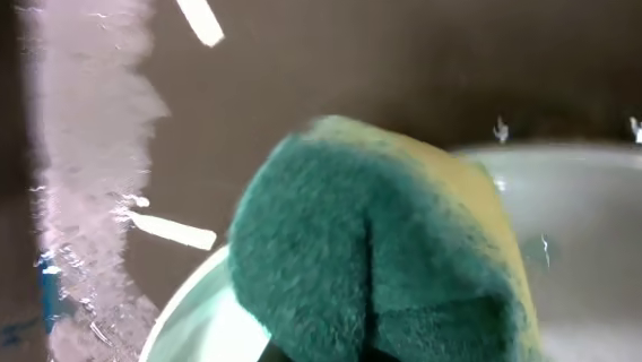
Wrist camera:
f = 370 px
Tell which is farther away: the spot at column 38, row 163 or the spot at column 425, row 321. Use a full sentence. Of the spot at column 38, row 163 and the spot at column 425, row 321, the one sitting further away is the spot at column 38, row 163.
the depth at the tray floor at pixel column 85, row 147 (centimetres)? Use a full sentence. The tray floor at pixel column 85, row 147 appears at a camera distance of 8.8 centimetres.
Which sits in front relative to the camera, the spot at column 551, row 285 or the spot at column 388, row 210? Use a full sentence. From the camera's viewpoint, the closer of the spot at column 551, row 285 and the spot at column 388, row 210 is the spot at column 388, row 210.
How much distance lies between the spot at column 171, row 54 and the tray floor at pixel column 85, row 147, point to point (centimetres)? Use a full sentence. The vector from the spot at column 171, row 54 to the tray floor at pixel column 85, row 147 has a length of 3.2 centimetres.
